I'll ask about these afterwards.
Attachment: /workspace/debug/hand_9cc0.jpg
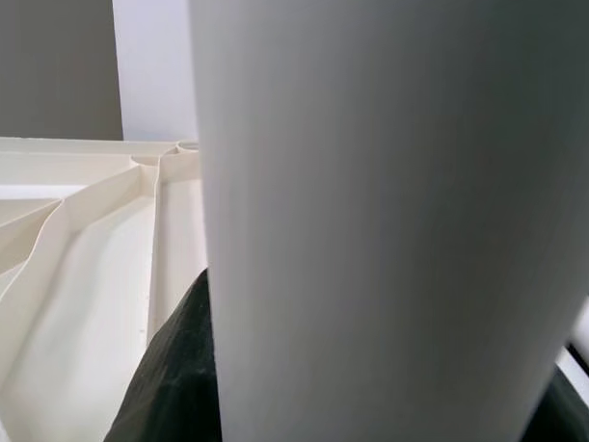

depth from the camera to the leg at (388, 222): 5 cm
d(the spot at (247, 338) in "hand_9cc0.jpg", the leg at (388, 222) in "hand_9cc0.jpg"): 3 cm
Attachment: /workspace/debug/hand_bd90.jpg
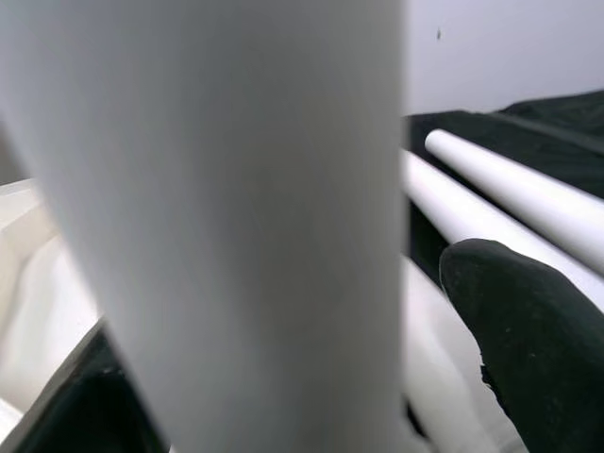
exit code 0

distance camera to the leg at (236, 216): 6 cm
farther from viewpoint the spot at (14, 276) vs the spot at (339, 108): The spot at (14, 276)
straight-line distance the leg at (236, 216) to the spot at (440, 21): 48 cm
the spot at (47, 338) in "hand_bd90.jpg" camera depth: 20 cm
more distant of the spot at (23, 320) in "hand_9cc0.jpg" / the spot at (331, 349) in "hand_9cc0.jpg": The spot at (23, 320) in "hand_9cc0.jpg"
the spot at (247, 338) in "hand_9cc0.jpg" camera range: 6 cm
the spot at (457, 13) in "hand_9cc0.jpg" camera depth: 4 cm
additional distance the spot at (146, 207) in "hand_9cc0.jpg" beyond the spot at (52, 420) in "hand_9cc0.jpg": 21 cm
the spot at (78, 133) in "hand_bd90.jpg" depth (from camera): 6 cm
